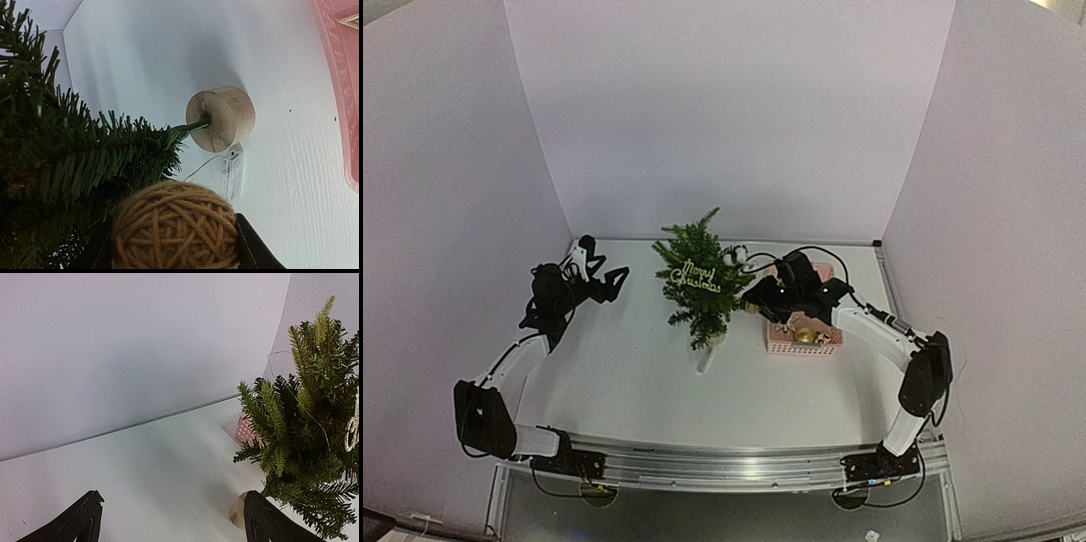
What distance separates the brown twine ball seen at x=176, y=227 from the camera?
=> 72 mm
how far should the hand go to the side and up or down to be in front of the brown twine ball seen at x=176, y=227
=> right: 0 mm / up: 20 mm
